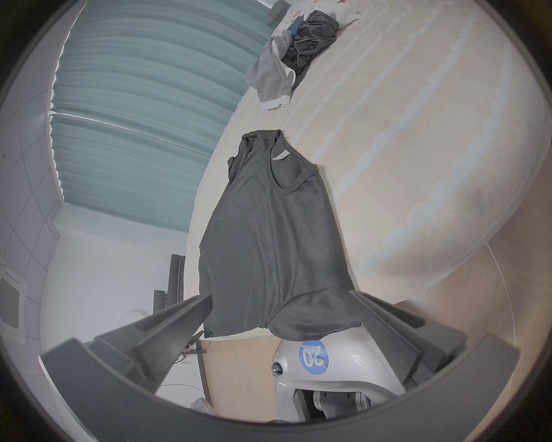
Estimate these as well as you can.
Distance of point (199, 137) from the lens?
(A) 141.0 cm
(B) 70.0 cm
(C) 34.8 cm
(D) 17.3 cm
(A)
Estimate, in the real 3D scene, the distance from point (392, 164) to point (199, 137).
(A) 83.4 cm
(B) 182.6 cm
(B)
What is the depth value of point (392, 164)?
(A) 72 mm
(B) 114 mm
(B)
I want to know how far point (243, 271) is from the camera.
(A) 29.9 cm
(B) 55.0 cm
(A)
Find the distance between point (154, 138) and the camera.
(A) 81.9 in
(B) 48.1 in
(B)
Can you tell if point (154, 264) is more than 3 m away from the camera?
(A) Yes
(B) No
(B)
